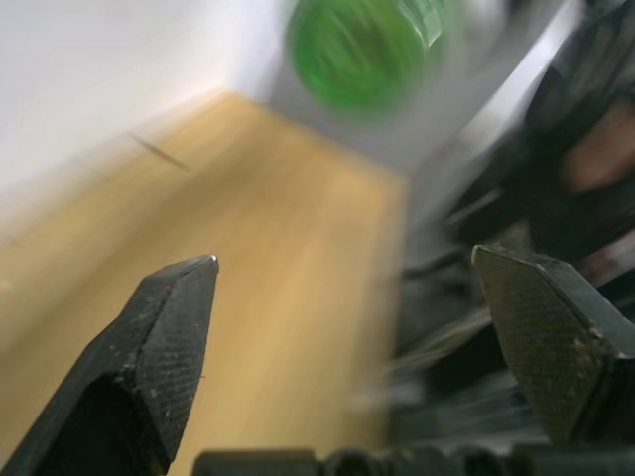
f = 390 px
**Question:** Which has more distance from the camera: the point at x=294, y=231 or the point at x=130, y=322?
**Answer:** point at x=294, y=231

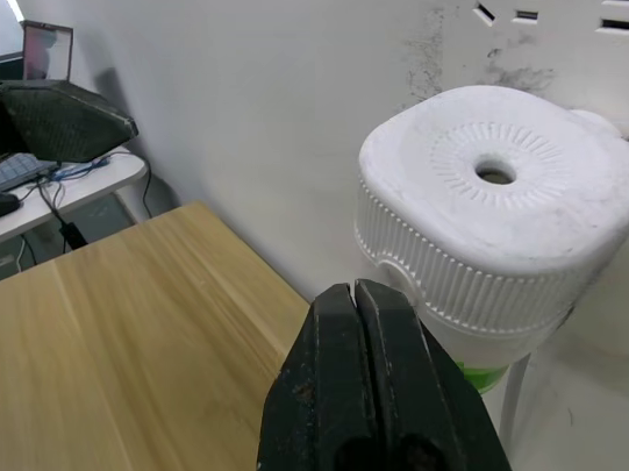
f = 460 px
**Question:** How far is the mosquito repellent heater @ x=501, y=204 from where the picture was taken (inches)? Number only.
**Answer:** 3.6

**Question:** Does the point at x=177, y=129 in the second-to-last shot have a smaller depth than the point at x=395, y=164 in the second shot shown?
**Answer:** Nope

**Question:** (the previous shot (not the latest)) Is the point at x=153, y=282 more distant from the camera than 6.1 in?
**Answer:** Nope

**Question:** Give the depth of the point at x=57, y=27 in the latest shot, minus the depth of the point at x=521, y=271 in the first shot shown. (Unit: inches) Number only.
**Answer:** 28.7

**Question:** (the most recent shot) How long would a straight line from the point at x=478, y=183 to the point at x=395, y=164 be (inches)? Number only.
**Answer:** 0.7

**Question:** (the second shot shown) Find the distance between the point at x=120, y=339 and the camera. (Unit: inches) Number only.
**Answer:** 17.0

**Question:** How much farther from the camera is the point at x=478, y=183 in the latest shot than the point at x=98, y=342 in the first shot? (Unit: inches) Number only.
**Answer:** 1.3

